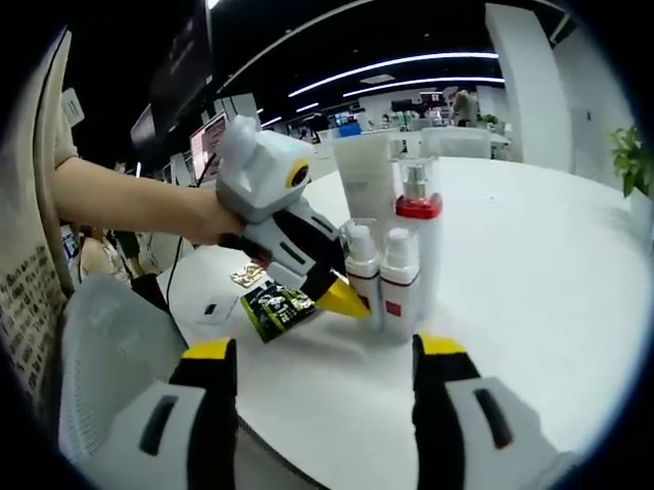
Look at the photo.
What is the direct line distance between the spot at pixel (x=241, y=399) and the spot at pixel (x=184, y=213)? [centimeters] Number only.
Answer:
19.2
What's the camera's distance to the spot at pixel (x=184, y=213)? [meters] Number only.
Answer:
0.166
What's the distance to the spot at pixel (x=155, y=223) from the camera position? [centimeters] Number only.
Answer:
16.3
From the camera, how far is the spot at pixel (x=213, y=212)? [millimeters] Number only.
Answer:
171
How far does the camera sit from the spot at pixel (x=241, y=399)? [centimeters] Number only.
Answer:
16.3
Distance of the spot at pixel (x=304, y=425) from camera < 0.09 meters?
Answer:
no
